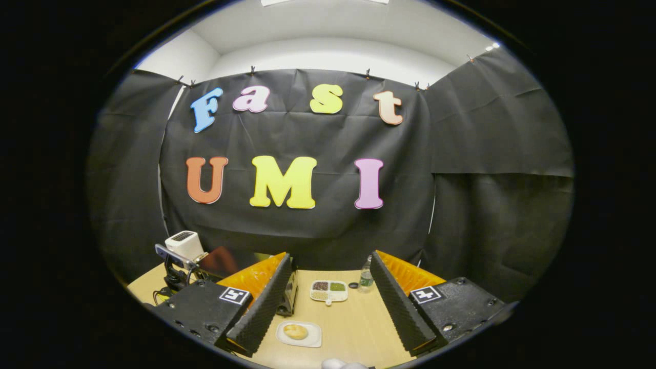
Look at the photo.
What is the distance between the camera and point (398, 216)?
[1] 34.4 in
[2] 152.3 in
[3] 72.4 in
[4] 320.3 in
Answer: 1
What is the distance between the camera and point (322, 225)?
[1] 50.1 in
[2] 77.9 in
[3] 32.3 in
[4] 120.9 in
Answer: 3
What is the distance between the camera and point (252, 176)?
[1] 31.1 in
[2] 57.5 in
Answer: 1
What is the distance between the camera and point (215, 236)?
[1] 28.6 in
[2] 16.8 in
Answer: 1
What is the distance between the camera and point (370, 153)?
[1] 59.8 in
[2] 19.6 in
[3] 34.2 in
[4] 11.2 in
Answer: 3
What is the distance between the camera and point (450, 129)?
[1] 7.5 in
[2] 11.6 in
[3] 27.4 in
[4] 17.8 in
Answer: 3
